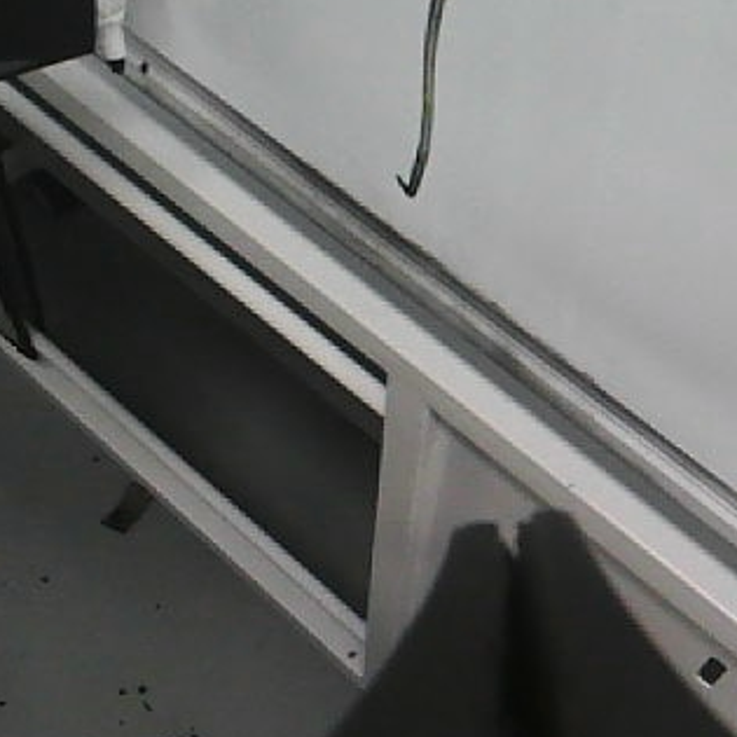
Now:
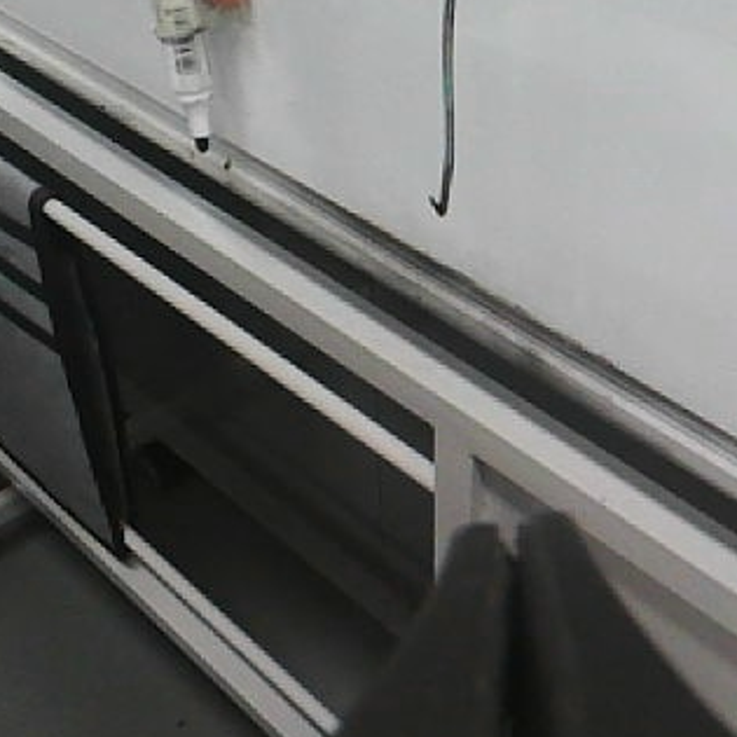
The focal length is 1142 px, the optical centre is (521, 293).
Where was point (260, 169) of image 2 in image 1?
[187, 83]
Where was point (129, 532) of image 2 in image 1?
[39, 338]
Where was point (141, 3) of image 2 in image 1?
out of view
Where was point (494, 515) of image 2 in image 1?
[448, 448]
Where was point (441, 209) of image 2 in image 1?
[409, 190]
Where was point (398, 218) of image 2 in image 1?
[358, 183]
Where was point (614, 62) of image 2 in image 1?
[640, 126]
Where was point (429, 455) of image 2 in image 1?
[379, 383]
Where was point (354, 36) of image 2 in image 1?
out of view
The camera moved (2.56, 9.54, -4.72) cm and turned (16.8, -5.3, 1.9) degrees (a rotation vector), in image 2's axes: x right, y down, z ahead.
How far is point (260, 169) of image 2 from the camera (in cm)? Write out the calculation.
Match in image 1: (187, 83)
Lens distortion: small
Without the rotation = (187, 83) rotated by (-16.8, 5.3, -1.9) degrees = (301, 431)
Shift in y = 431 - 169 = 262 px
Pixels from centre = 431 - 293 = 138 px
Depth = (focal length * move down - pixels from centre * move ahead) / shift = (1142 * 9.54 - 138 * (-4.72)) / 262 = (10894.68 - (-651.36)) / 262 = 11546.04 / 262 = 44.1 cm
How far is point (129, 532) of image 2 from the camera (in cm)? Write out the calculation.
Match in image 1: (39, 338)
Lens distortion: small
Without the rotation = (39, 338) rotated by (-16.8, 5.3, -1.9) degrees = (143, 695)
Shift in y = 695 - 532 = 163 px
Pixels from centre = 695 - 293 = 402 px
Depth = (focal length * move down - pixels from centre * move ahead) / shift = (1142 * 9.54 - 402 * (-4.72)) / 163 = (10894.68 - (-1897.44)) / 163 = 12792.12 / 163 = 78.5 cm
